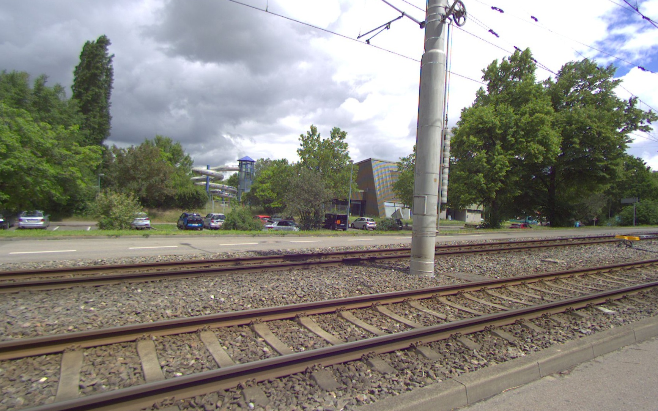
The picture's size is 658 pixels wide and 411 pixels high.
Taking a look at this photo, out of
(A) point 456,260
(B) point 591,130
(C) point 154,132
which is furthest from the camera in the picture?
(C) point 154,132

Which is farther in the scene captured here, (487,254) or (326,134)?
(326,134)

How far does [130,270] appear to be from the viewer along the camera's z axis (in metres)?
6.36

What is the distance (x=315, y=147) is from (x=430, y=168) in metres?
33.7

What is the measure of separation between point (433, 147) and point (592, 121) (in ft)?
97.7

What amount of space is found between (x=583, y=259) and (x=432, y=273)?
582 cm

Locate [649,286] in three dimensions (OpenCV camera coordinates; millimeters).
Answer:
(6294, 1537, 7438)

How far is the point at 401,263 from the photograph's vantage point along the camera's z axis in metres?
8.87

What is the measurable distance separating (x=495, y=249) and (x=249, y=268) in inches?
336

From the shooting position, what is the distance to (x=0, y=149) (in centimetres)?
1588

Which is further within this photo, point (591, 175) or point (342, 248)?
point (591, 175)

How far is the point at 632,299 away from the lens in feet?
21.2

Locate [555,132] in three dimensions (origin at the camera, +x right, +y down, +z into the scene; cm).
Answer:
(1808, -561, 3018)

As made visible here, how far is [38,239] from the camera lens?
1322 cm

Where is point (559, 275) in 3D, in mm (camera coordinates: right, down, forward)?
(5206, 1517, 8532)

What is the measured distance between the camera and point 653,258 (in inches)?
458

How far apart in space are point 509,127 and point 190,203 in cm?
3807

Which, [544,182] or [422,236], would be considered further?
[544,182]

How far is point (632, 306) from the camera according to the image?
589 cm

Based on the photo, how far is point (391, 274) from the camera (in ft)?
24.6

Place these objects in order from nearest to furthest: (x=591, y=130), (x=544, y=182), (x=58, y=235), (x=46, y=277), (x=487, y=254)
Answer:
1. (x=46, y=277)
2. (x=487, y=254)
3. (x=58, y=235)
4. (x=591, y=130)
5. (x=544, y=182)

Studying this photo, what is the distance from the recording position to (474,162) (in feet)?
86.6

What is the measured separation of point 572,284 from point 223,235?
42.0 feet
